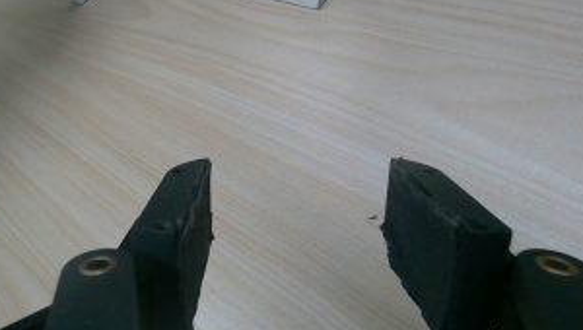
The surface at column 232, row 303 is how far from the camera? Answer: ~172 mm
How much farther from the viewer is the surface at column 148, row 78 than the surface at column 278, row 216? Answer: ~67 mm
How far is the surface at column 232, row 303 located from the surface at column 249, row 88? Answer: ~112 mm
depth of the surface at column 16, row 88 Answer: ~288 mm
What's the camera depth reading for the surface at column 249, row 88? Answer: ~225 mm
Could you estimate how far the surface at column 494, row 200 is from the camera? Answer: ~164 mm
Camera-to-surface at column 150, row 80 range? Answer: ~251 mm
